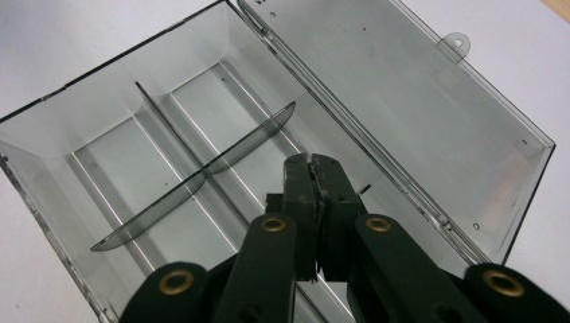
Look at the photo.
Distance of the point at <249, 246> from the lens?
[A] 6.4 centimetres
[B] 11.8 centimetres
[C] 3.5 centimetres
A

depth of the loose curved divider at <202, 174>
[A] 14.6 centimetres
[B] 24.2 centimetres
A

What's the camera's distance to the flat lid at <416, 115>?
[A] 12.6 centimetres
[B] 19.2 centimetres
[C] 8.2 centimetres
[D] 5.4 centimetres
B

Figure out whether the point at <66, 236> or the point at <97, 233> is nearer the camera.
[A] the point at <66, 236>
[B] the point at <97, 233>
A

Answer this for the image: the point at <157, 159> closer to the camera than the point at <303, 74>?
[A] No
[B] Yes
A

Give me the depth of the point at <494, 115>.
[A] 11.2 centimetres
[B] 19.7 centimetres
B

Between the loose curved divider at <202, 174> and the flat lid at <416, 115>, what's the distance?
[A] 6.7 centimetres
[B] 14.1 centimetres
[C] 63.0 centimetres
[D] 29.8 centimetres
B

